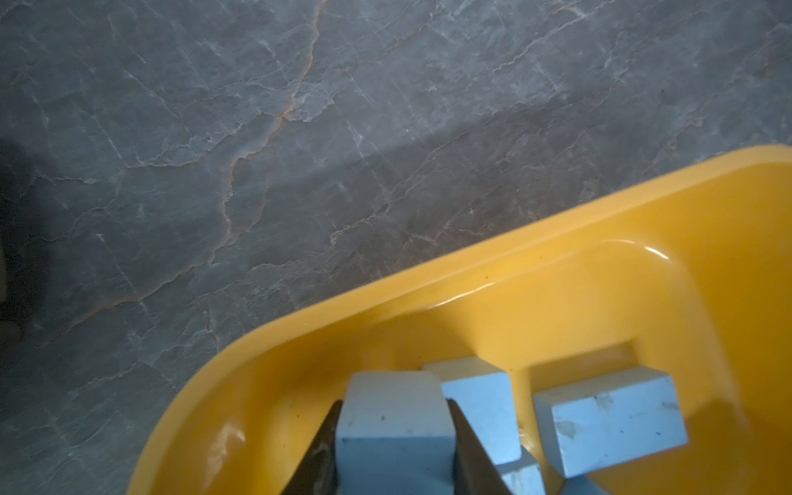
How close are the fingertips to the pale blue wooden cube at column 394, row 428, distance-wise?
0.025 meters
